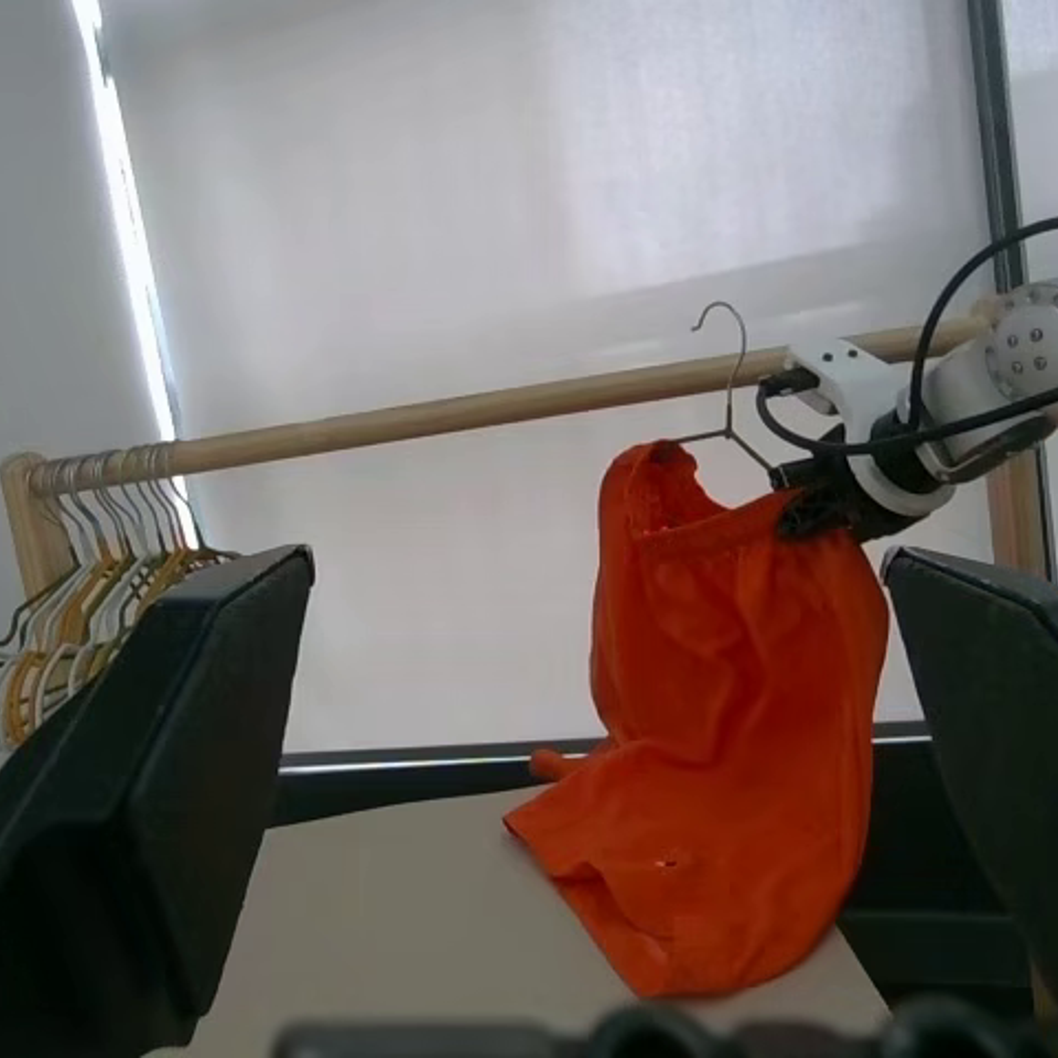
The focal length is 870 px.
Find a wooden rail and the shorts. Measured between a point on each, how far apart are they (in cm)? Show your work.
Wooden rail: at (474, 408), depth ≈ 76.5 cm
Shorts: at (721, 730), depth ≈ 58.5 cm
Offset across the image ≈ 29.9 cm
Depth offset = 76.5 - 58.5 = 18.0 cm
Total distance = √(offset across the image² + depth offset²) = √(29.9² + 18.0²) = 34.9 cm
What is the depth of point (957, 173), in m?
1.071
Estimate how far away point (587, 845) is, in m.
0.572
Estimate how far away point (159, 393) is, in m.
1.314
